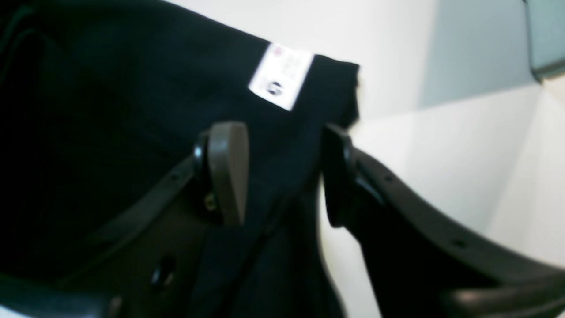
Input: Camera-to-point column 439, row 125 range? Round it.
Output: around 22 cm
Input: distance camera point column 143, row 187
Round it.
Output: around 16 cm
Input: Is point column 386, row 112 less than 30 cm out from the lens?
Output: yes
Input: which is nearer, point column 273, row 90 or point column 524, row 75
Output: point column 273, row 90
Input: Where along the depth axis is point column 246, row 236, counting from the camera? Round it.
Output: around 17 cm
